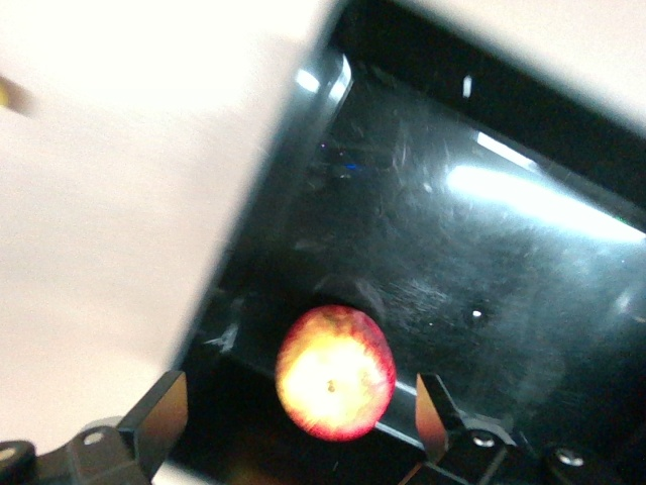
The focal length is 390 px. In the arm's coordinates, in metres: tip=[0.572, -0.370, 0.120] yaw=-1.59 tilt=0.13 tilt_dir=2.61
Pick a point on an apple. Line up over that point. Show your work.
Apple: pixel (335, 371)
Going straight down, the gripper lands at: (318, 319)
Gap right in the image ≈ 0.011 m
Gap up in the image ≈ -0.024 m
Image right, in the arm's axes = (cos(yaw), sin(yaw)) = (cos(-1.59), sin(-1.59)) = (-0.019, -1.000)
Image up, in the arm's axes = (-sin(yaw), cos(yaw)) = (1.000, -0.019)
Move = gap right × image right + gap up × image up = 0.011 × (-0.019, -1.000) + (-0.024) × (1.000, -0.019) = (-0.024, -0.011) m
New position = tip + move = (0.572, -0.370) + (-0.024, -0.011) = (0.548, -0.381) m
Distance to move = √((-0.024)² + (-0.011)²) = 0.026 m
Lined up already (within 0.02 m)? 0.026 ≥ 0.02, so no
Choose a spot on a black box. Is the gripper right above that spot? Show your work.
Black box: pixel (483, 263)
Going straight down, the gripper lands at: (318, 319)
Gap right in the image ≈ 0.111 m
Gap up in the image ≈ 0.028 m
Image right, in the arm's axes = (cos(yaw), sin(yaw)) = (cos(-1.59), sin(-1.59)) = (-0.019, -1.000)
Image up, in the arm's axes = (-sin(yaw), cos(yaw)) = (1.000, -0.019)
Move = gap right × image right + gap up × image up = 0.111 × (-0.019, -1.000) + 0.028 × (1.000, -0.019) = (0.026, -0.112) m
New position = tip + move = (0.572, -0.370) + (0.026, -0.112) = (0.598, -0.482) m
Distance to move = √(0.026² + (-0.112)²) = 0.115 m
Lined up (within 0.02 m)? 0.115 ≥ 0.02, so no
